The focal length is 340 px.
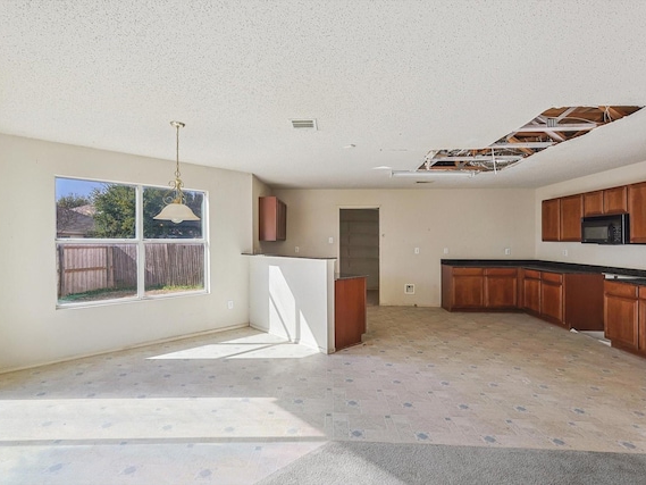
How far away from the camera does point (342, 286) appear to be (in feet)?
13.8

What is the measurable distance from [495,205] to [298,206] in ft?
12.7

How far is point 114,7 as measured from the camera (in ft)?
4.94

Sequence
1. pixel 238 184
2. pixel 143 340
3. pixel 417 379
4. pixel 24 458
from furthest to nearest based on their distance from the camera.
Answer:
pixel 238 184 → pixel 143 340 → pixel 417 379 → pixel 24 458

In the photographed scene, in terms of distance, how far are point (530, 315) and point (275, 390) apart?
4.96 meters

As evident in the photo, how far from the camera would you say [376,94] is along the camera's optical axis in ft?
7.98

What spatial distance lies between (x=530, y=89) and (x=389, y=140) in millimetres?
1390

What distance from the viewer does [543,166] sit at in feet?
15.4

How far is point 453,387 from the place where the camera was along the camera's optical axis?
10.1 feet

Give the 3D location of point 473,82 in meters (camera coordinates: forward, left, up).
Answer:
(2.26, -0.98, 1.04)

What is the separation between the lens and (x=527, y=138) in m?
3.75

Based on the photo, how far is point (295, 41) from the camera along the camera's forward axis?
178cm

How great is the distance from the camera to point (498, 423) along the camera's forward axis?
2.48 metres

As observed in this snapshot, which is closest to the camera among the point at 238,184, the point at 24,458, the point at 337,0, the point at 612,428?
the point at 337,0

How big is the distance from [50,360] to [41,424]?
1.41 meters

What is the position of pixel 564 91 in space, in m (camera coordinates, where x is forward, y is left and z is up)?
(2.35, -1.62, 1.02)

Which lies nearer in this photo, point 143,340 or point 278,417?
point 278,417

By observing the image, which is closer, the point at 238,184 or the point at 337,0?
the point at 337,0

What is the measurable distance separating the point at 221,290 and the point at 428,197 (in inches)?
171

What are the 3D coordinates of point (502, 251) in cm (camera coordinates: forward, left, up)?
(678, -349, -18)

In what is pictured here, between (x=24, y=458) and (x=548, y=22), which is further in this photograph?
(x=24, y=458)

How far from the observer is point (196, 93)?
238cm

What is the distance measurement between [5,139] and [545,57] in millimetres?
4499
